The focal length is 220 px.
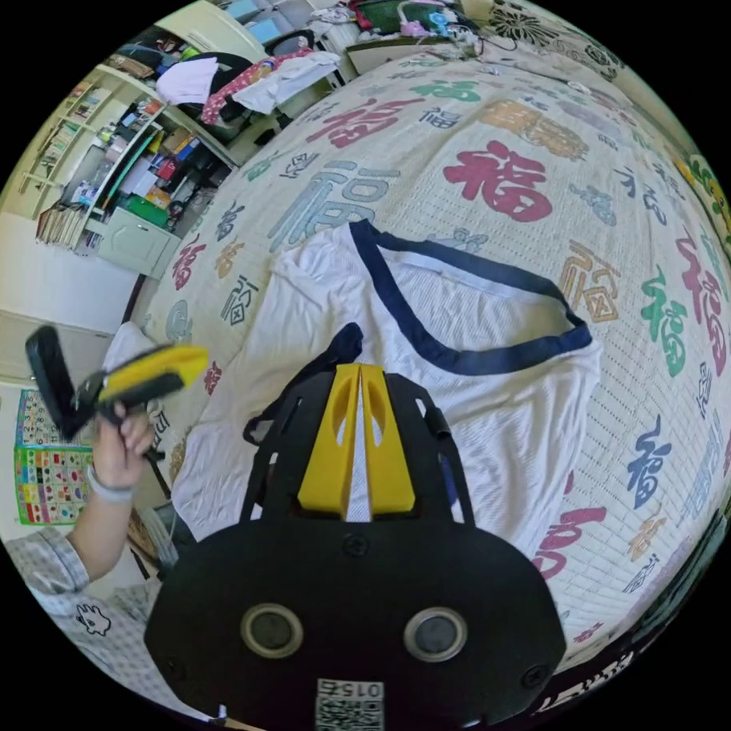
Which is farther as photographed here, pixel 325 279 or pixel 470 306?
pixel 325 279

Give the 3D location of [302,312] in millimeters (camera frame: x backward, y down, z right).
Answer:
(-245, -60, -72)

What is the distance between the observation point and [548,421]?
6.00 inches

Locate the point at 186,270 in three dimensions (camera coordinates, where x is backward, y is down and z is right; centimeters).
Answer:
(-37.1, -20.8, -38.6)

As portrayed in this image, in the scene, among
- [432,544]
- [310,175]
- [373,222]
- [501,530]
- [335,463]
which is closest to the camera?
[432,544]

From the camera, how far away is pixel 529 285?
0.171 metres

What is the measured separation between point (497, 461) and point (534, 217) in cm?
25.4

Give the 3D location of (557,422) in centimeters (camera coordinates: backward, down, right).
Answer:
(-14.9, 4.8, 16.6)

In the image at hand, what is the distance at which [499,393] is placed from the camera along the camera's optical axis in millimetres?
171

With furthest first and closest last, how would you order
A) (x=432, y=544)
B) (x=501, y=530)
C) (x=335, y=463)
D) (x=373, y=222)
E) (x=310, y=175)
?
(x=310, y=175) → (x=373, y=222) → (x=501, y=530) → (x=335, y=463) → (x=432, y=544)

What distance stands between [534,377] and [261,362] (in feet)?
0.947

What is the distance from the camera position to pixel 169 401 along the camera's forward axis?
0.333 m

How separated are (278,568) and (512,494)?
0.201 m

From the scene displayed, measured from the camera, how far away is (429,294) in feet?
0.666

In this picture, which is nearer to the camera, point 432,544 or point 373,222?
point 432,544

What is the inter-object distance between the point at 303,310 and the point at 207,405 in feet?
0.693

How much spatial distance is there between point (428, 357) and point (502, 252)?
0.132 metres

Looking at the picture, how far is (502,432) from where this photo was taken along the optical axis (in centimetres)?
16.6

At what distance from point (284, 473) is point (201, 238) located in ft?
1.824

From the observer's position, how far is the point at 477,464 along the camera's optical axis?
0.169 meters

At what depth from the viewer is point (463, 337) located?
18.8 cm

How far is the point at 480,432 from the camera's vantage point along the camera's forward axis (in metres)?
0.173

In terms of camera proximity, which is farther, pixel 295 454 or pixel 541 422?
pixel 541 422
